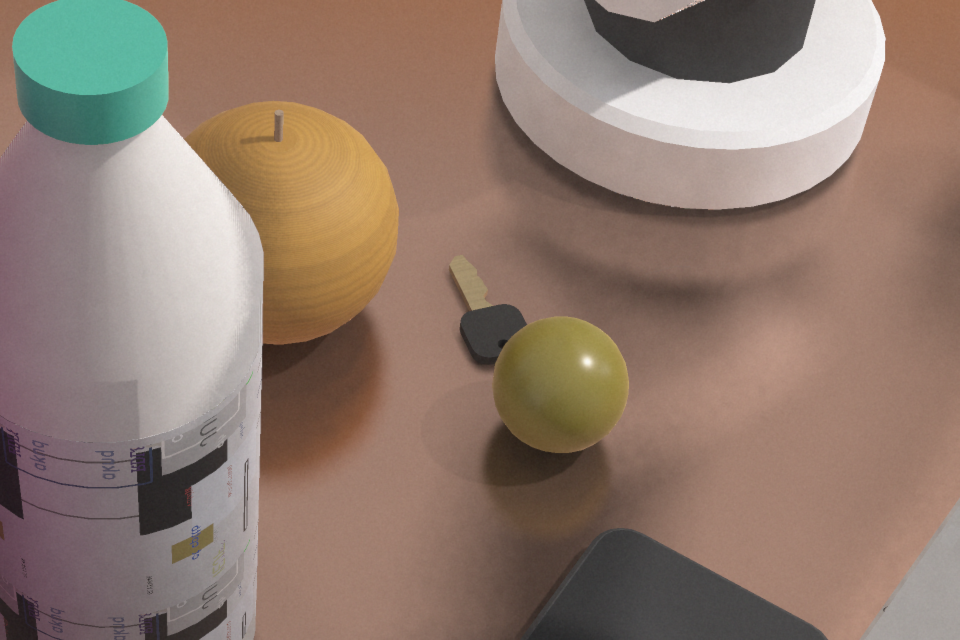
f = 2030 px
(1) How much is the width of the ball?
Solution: Somewhere near 3.9 centimetres.
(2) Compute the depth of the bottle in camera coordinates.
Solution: Close to 42.0 centimetres.
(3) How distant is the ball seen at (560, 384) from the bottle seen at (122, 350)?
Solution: approx 18.1 centimetres
